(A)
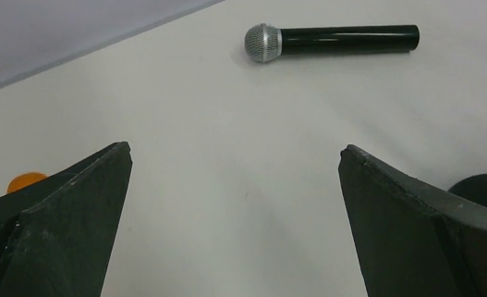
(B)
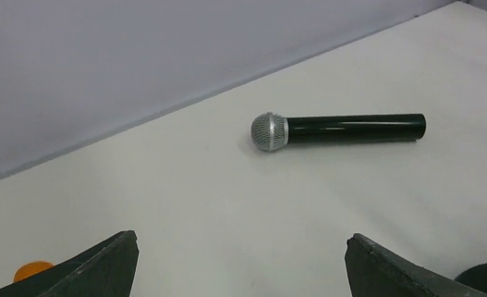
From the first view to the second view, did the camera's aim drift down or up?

Up

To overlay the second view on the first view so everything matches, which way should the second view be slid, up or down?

Up

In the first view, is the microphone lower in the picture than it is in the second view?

No

